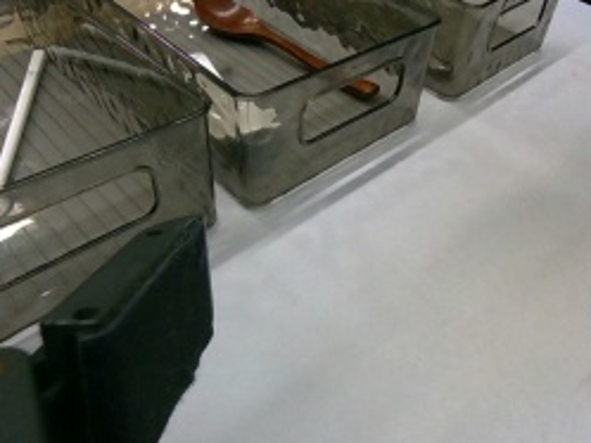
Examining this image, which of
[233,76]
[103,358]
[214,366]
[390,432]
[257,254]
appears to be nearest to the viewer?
[103,358]

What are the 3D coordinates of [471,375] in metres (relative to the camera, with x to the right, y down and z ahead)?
(0.081, 0.071, 0.230)

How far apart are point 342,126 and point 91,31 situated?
6.41 inches

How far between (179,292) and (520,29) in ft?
1.316

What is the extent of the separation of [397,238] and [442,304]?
0.048 meters

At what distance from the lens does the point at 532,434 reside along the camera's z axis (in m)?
0.211

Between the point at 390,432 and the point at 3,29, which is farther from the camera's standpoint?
the point at 3,29

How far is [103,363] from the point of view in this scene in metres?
0.068

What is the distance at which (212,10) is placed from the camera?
0.424 metres

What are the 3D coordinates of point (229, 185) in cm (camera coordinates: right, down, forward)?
(-3.7, -2.1, 30.3)

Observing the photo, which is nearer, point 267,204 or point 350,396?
point 350,396

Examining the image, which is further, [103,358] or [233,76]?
[233,76]

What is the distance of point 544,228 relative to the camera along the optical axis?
11.53 inches

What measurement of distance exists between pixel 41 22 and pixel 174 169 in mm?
220

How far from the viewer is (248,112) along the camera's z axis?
0.248 meters

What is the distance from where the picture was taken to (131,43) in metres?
0.295

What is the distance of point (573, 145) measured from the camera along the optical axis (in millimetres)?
349

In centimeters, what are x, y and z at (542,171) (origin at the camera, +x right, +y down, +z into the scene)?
(16.7, -3.4, 32.9)

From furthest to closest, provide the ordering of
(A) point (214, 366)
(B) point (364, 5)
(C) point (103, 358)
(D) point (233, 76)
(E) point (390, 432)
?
(D) point (233, 76)
(B) point (364, 5)
(A) point (214, 366)
(E) point (390, 432)
(C) point (103, 358)

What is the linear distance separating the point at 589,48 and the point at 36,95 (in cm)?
46.8

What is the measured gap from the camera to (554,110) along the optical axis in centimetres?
38.0

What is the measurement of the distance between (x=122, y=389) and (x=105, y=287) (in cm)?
1.4

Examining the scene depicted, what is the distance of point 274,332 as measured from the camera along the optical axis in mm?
245
